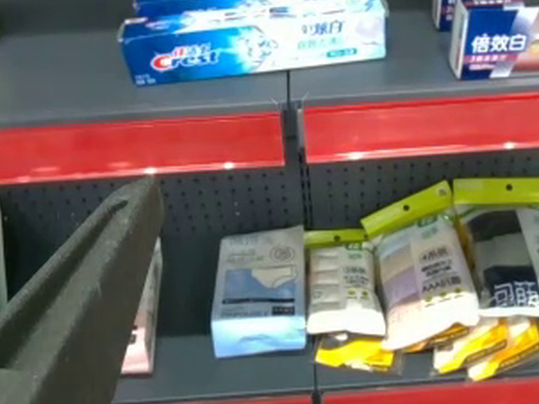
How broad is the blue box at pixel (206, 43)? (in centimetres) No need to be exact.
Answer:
5 cm
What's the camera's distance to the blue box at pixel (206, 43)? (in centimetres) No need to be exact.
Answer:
44 cm
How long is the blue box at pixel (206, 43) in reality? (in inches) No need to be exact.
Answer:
8 in
